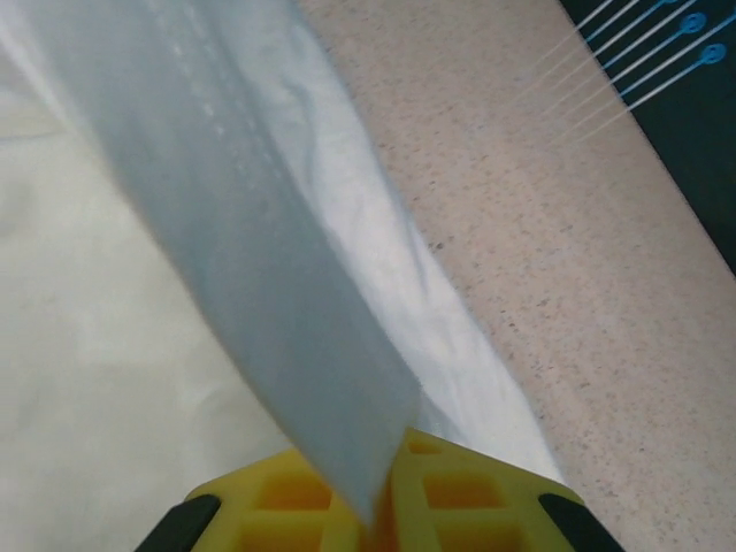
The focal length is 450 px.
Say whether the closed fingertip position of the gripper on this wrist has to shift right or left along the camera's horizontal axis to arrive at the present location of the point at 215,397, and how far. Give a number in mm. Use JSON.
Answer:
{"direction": "left", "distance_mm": 53}

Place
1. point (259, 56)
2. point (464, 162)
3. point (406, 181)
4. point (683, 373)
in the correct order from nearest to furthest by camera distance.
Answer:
point (259, 56), point (406, 181), point (464, 162), point (683, 373)

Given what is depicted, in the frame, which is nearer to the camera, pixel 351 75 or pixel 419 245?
pixel 419 245

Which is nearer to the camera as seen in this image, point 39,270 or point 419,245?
point 39,270

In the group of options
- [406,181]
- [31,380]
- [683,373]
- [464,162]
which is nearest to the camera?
[31,380]

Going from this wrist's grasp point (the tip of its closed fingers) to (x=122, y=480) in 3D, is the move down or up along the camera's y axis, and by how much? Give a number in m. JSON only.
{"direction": "down", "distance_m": 0.023}

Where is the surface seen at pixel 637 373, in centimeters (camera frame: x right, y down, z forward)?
(18.6, 6.4, 31.0)

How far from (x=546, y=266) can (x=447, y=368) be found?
13.1cm

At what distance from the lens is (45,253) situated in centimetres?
13.9

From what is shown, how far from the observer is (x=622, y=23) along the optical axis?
482 millimetres

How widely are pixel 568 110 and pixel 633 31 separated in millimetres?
166

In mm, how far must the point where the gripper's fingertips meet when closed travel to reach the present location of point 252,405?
78

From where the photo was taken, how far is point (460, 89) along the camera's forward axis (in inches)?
12.47

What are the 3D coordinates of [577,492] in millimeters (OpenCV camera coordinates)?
(109, 112, 234)

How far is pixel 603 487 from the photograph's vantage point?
0.247 m

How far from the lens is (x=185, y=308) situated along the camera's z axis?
0.515 ft

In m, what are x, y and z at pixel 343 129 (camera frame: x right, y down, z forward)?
(-0.012, -0.071, 0.211)

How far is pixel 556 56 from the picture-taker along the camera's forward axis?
0.442 m

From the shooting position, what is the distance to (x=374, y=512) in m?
0.068

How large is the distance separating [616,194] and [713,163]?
17.3 centimetres

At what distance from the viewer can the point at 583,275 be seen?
0.318 m

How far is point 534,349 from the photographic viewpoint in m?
0.257

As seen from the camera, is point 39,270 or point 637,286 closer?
point 39,270

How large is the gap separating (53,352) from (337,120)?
14.8 centimetres

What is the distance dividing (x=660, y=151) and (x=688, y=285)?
175 millimetres

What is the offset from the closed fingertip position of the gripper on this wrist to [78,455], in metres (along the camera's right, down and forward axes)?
(-0.083, 0.015, 0.033)

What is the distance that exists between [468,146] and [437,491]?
26.0 cm
